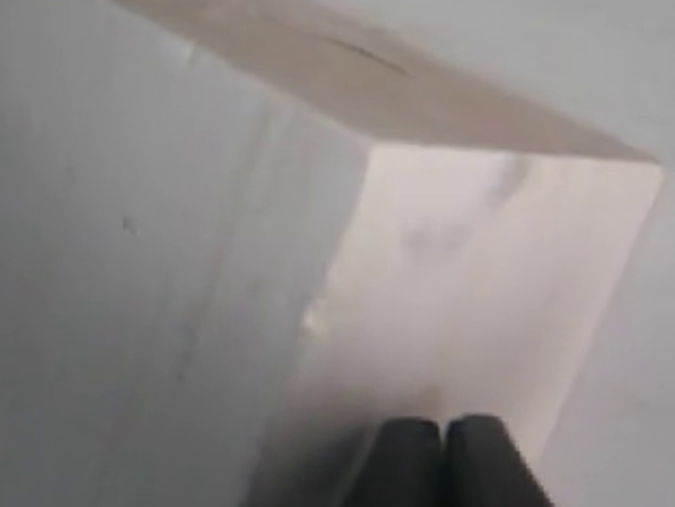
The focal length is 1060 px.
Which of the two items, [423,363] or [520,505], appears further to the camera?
[423,363]

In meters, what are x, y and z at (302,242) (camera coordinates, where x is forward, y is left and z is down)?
(0.104, 0.003, -0.001)

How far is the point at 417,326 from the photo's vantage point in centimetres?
12.1

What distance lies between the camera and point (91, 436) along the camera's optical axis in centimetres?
12.2

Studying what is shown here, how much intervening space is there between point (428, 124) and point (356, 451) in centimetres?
3.8

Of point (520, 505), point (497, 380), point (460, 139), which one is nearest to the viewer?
point (520, 505)

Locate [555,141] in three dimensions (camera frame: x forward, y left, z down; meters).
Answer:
(0.143, -0.030, -0.015)

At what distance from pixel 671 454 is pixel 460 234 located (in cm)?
6.9

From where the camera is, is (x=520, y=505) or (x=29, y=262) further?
(x=29, y=262)

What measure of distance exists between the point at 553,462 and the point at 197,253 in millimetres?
90

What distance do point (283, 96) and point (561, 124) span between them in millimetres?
71

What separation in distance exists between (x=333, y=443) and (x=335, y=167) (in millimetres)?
33

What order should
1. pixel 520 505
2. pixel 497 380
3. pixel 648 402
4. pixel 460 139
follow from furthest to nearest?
pixel 648 402 → pixel 497 380 → pixel 460 139 → pixel 520 505

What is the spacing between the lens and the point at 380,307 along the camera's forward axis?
113mm

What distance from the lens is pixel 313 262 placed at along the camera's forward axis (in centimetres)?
10.3

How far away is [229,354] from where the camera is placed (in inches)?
4.31

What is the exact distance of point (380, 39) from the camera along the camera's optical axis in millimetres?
182

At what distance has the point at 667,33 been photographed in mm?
162

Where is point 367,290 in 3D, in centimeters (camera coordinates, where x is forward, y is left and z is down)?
(10.9, -0.3, 0.4)

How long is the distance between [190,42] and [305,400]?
0.127ft

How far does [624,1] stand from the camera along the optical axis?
0.166 meters

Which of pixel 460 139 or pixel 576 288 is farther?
pixel 576 288

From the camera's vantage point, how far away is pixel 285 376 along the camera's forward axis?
4.16 inches
